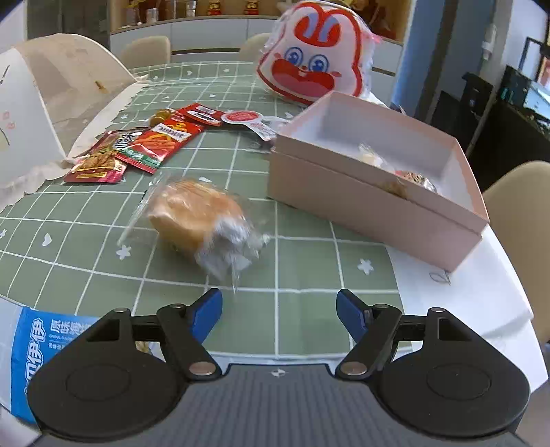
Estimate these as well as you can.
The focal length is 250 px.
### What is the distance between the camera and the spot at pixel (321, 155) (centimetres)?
Around 19.8 centimetres

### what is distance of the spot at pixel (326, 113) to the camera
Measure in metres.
Around 0.336 metres

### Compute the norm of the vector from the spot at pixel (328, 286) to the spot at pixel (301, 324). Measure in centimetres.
Around 3.8 centimetres

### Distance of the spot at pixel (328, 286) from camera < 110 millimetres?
Nope

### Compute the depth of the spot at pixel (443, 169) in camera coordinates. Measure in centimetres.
Around 30.7 centimetres

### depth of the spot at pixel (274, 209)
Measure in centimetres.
Around 23.9 centimetres

